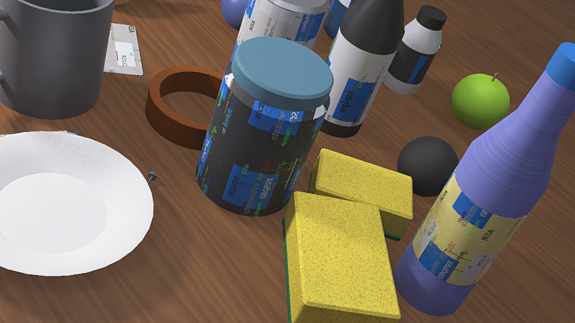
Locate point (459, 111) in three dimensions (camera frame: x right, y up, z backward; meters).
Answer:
(0.186, 0.054, -0.764)

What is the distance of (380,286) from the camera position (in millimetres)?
517

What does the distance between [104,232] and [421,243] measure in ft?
0.778

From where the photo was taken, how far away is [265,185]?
0.551 meters

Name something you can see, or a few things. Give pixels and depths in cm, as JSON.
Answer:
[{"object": "jar", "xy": [263, 125], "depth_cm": 51.2}, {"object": "bottle", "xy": [416, 50], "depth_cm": 76.3}, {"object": "plate", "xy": [68, 204], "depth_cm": 52.7}]

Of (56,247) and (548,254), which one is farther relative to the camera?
(548,254)

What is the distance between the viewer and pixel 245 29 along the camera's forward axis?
676 millimetres

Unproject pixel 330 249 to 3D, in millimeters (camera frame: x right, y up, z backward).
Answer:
(32, -66, -530)

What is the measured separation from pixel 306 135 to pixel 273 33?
0.533 feet

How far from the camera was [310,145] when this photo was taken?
0.551 m

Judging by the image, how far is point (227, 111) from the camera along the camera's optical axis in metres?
0.525

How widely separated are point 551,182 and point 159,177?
42.3 cm

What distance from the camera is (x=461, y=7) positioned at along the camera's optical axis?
1.031 metres

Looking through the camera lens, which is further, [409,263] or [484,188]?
[409,263]

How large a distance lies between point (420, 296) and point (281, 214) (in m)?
0.132

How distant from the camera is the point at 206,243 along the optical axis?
0.545m

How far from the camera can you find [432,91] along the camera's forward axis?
2.697 ft

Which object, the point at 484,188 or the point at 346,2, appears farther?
the point at 346,2
